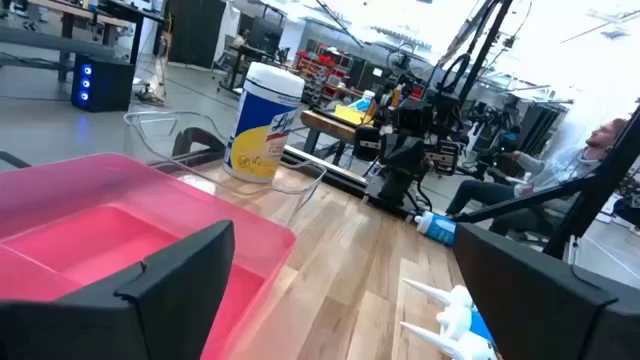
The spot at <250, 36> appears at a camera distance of 16.5 feet.
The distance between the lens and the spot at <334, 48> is 16.4 feet.
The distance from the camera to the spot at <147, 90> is 12.2 feet.
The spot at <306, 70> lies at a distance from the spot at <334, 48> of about 2.0 feet.
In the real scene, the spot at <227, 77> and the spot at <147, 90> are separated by 5.4 feet, point to point.
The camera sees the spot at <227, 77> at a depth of 16.9 feet.
